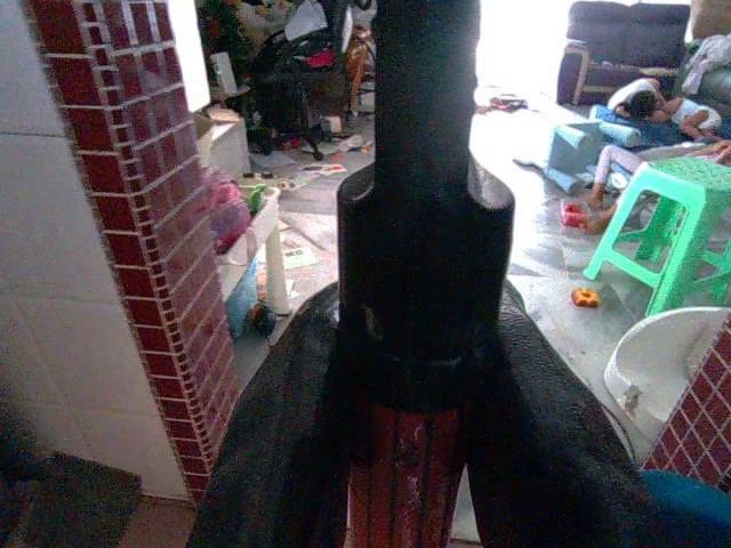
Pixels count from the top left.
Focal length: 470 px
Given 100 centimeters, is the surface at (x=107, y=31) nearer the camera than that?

Yep.

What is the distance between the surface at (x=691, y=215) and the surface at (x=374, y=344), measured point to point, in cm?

About 149.9 centimeters, straight-line.

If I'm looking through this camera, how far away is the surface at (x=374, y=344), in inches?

Somewhere near 2.6 inches.

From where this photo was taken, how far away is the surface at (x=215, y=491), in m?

Approximately 0.056 meters.

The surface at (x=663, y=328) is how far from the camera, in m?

Approximately 1.145 meters.

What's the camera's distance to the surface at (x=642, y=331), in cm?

Looks like 114.7 centimeters.

